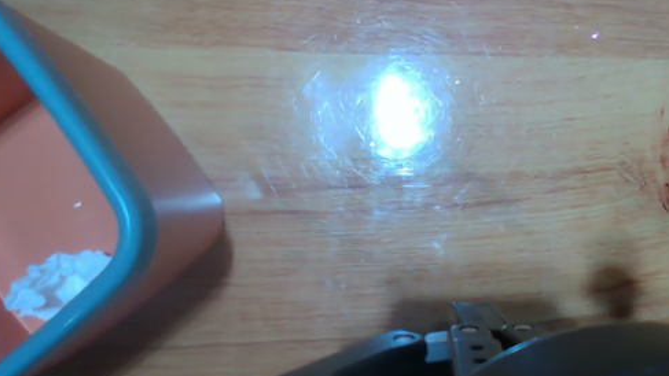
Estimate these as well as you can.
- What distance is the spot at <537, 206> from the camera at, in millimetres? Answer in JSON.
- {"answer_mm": 371}
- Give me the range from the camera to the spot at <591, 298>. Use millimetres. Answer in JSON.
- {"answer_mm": 368}
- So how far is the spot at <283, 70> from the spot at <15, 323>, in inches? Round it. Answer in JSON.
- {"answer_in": 9}
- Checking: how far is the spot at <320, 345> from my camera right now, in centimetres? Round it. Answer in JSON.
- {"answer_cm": 38}
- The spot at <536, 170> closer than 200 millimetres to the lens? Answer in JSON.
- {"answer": false}
